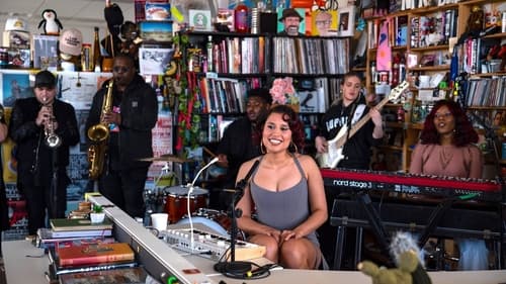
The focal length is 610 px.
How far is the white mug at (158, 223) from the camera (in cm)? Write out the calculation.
Edges: (159, 213), (159, 231)
True size across the view: about 7.9 cm
Size in pixels = 231 - 213 = 18 px
Depth = focal length * true size / size in pixels = 610 * 7.9 / 18 = 267.7 cm
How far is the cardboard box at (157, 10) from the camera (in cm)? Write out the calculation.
Edges: (144, 11), (170, 11)
True size across the view: about 22.2 cm
Size in pixels = 170 - 144 = 26 px
Depth = focal length * true size / size in pixels = 610 * 22.2 / 26 = 520.8 cm
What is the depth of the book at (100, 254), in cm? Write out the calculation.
Edges: (57, 257), (133, 250)
True size across the view: about 26.3 cm
Size in pixels = sqrt((133 - 57)^2 + (257 - 250)^2) = 76 px
Depth = focal length * true size / size in pixels = 610 * 26.3 / 76 = 211.1 cm
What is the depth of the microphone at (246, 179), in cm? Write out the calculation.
Edges: (258, 159), (237, 192)
True size across the view: about 14.6 cm
Size in pixels = sqrt((258 - 237)^2 + (192 - 159)^2) = 39 px
Depth = focal length * true size / size in pixels = 610 * 14.6 / 39 = 228.4 cm
